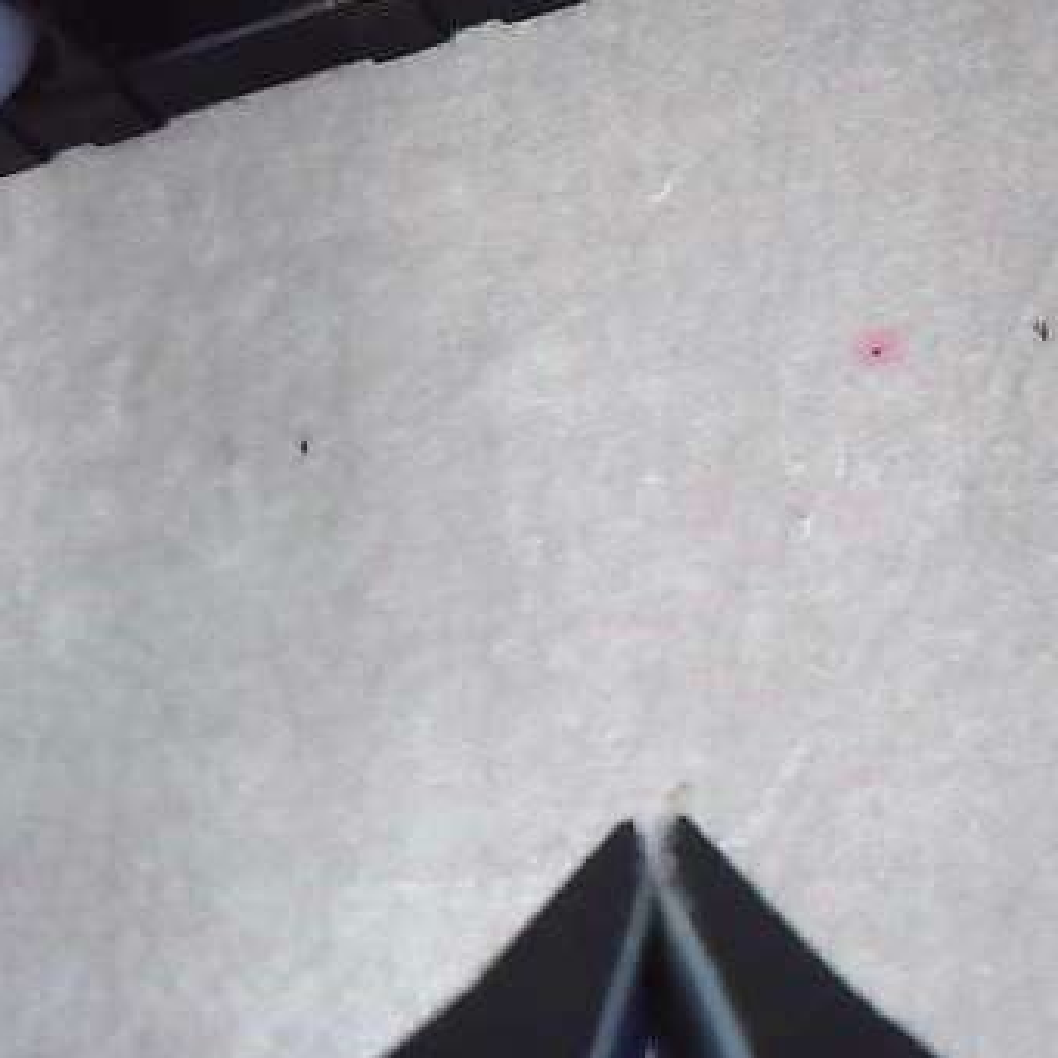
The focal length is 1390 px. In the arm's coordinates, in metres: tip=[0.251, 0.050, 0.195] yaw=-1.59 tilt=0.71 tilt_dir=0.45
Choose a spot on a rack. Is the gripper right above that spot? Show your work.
Rack: at (178, 7)
Going straight down, the gripper lands at: (965, 908)
Error right in the picture ~ -0.219 m
Error up in the picture ~ 0.261 m
Picture right, in the arm's axes = (cos(yaw), sin(yaw)) = (cos(-1.59), sin(-1.59)) = (-0.019, -1.000)
Picture up, in the arm's axes = (-sin(yaw), cos(yaw)) = (1.000, -0.019)
Move = error right * picture right + error up * picture up = -0.219 * (-0.019, -1.000) + 0.261 * (1.000, -0.019) = (0.265, 0.214) m
Target = tip + move = (0.251, 0.050) + (0.265, 0.214) = (0.516, 0.264) m
Distance to move = sqrt(0.265**2 + 0.214**2) = 0.341 m
Lined up (within 0.02 m)? 0.341 >= 0.02, so no
